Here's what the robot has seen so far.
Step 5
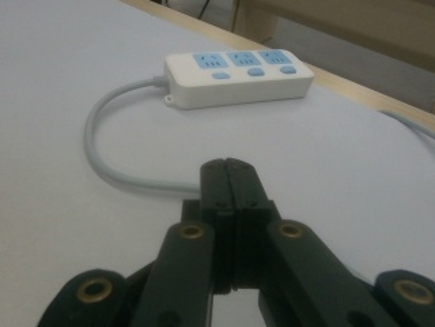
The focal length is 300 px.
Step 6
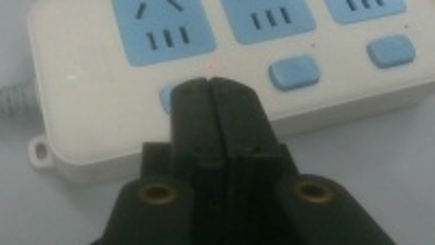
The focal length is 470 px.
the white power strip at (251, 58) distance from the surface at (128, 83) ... 4.7 cm
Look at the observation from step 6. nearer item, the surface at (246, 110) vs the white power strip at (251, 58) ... the surface at (246, 110)
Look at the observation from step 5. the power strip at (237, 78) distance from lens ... 31.8 cm
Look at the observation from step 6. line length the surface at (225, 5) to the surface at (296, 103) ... 4.8 cm
